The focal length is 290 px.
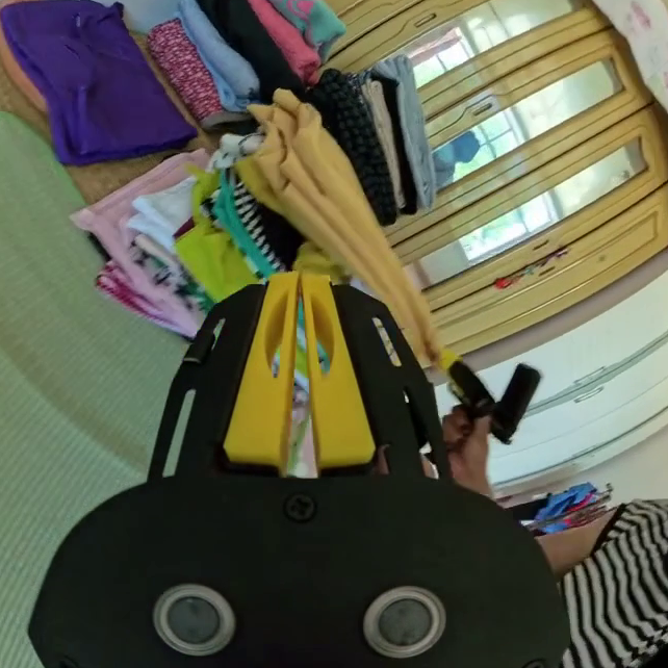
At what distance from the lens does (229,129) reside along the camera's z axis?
723 millimetres

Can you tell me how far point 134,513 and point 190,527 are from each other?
1.3cm

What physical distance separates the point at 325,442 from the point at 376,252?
0.281 metres

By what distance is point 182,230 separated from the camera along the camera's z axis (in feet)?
1.143

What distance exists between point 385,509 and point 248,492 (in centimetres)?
2.7

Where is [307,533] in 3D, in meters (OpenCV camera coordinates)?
(-0.004, 0.037, 0.048)

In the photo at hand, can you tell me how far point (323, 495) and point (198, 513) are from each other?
24 mm

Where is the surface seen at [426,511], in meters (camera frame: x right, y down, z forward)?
(0.019, 0.036, 0.053)

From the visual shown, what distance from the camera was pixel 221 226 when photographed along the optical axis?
0.328m

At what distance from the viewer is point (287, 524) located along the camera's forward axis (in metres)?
0.049

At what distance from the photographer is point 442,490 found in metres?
0.056

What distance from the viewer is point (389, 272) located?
13.28 inches

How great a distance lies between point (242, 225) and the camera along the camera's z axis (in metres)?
0.322

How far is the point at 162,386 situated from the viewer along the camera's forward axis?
0.391 metres

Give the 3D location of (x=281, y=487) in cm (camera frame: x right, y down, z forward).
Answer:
(-1.0, 3.1, 5.5)

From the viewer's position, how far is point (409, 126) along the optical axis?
0.670m
